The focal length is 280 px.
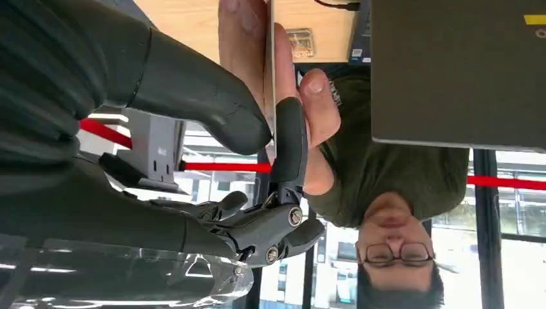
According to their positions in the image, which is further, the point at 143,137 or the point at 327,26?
the point at 143,137

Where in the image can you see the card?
[268, 78]

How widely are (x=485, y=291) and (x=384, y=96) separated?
322.4 cm

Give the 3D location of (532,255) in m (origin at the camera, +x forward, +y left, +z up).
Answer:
(2.515, -2.361, -0.902)

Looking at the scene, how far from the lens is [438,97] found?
0.802ft

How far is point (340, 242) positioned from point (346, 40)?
2943 millimetres

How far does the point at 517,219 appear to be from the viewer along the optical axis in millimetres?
2607

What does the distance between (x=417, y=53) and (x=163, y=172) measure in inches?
45.63

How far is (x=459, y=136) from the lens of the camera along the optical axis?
227 mm

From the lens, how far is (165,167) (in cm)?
124.7

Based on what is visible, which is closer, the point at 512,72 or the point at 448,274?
the point at 512,72

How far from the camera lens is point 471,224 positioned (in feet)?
8.91

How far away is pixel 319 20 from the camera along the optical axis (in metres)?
0.46

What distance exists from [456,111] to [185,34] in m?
0.48

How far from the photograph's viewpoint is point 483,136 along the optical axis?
0.23 metres

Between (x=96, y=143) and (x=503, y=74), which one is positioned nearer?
(x=503, y=74)

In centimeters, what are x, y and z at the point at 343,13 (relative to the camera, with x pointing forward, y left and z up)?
(43.9, -11.1, 22.6)

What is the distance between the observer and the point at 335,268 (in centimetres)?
308.1
